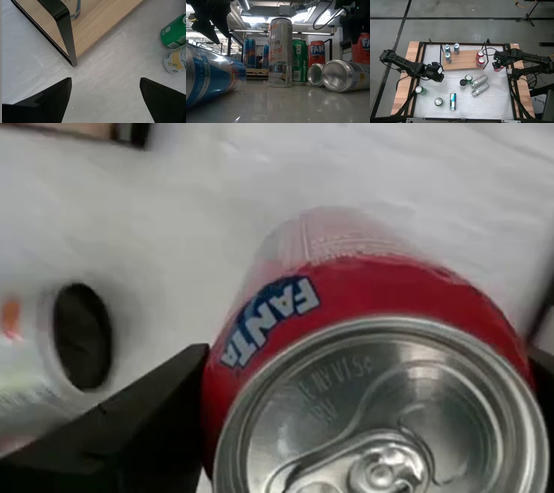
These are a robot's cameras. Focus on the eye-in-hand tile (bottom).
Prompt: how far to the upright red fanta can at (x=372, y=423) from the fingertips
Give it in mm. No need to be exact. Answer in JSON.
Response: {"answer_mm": 34}

